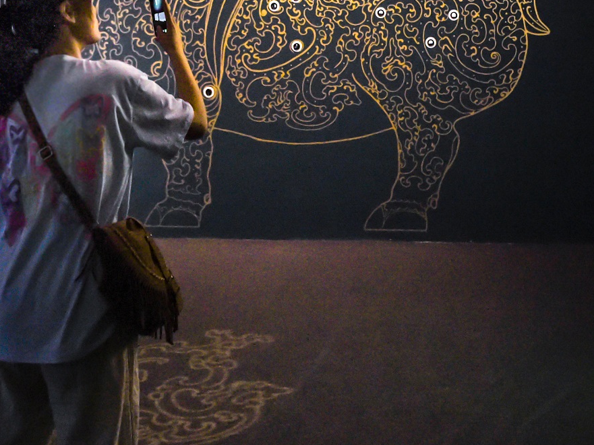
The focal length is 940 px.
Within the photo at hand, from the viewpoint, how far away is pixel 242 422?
319cm

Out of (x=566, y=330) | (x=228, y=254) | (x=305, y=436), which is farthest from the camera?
(x=228, y=254)

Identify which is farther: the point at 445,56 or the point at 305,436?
the point at 445,56

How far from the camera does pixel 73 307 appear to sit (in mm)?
1703

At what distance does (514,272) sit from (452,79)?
4.46ft

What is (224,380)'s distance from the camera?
3.57 m

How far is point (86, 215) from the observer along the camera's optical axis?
1.71 meters

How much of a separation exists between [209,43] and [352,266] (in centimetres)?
176

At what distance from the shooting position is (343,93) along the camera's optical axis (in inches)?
235

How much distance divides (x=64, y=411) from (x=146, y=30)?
4.56 metres

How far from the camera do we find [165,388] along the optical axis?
3.49 meters

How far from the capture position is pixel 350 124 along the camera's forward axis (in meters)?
6.00

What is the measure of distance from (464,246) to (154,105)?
171 inches

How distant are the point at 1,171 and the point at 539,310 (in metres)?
3.23

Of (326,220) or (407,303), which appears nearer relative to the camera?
(407,303)

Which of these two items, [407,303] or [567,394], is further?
[407,303]

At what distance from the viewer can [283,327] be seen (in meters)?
4.22

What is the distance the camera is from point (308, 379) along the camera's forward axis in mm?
3590

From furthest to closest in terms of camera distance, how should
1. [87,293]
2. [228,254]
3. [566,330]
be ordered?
[228,254] > [566,330] > [87,293]

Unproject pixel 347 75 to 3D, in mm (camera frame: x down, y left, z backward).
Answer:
(-939, -323, -5952)

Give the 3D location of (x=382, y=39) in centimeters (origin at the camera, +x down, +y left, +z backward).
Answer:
(-116, -54, -589)

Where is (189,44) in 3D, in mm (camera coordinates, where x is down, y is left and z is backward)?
(-1143, 693, -5944)

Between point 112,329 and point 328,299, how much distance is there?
118 inches
